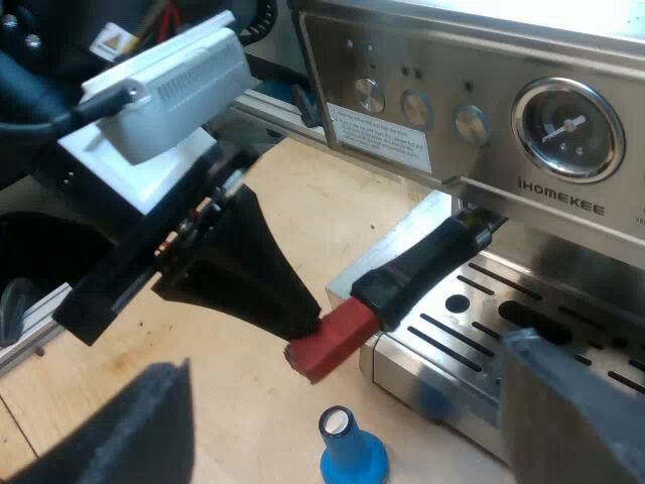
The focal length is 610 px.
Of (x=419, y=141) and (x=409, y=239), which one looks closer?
(x=419, y=141)

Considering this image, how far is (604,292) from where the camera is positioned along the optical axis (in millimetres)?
441

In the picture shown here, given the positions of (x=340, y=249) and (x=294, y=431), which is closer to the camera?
(x=294, y=431)

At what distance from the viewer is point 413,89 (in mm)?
284

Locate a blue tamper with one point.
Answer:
(353, 449)

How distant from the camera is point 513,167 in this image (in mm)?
270

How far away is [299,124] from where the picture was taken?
2.602ft

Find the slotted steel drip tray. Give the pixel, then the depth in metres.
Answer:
(487,315), 0.464 metres

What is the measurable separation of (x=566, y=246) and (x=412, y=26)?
0.240 m

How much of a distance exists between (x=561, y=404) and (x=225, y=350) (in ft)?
1.658

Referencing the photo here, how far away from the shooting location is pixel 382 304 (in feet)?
1.006

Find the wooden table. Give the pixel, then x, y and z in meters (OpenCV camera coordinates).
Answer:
(232, 403), at (-0.085, 0.129, 0.530)

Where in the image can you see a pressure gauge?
[567,129]

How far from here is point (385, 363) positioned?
0.467 m

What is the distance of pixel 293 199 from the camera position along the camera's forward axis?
71.7 centimetres

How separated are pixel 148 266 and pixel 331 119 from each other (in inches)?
5.54

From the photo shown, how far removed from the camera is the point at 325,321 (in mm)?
310

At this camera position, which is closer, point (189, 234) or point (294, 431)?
point (189, 234)

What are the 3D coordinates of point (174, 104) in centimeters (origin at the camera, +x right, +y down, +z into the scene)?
(-5.9, -5.6, 23.4)

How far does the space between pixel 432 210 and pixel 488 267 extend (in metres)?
0.095

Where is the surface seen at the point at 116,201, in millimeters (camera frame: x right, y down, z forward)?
(-94, -23, 270)
